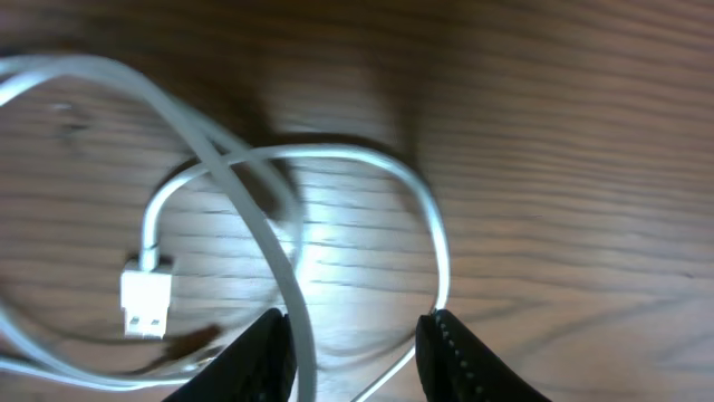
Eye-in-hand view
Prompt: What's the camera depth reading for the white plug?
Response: The white plug sits about 11.6 centimetres away.

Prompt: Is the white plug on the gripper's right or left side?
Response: From what I can see, left.

